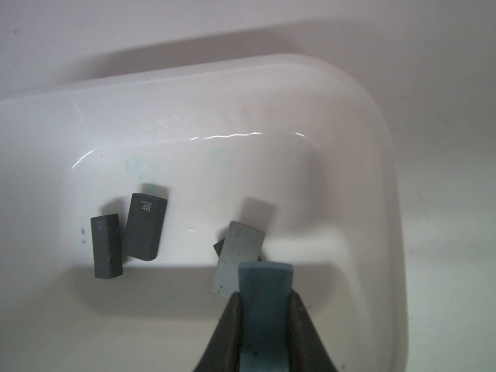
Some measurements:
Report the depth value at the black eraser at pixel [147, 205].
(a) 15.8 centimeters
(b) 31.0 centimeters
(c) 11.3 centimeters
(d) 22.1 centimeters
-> (a) 15.8 centimeters
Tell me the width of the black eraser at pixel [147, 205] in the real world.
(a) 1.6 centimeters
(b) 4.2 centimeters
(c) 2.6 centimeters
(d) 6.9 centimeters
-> (c) 2.6 centimeters
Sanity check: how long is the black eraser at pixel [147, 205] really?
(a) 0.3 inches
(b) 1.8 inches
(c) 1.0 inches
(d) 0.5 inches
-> (b) 1.8 inches
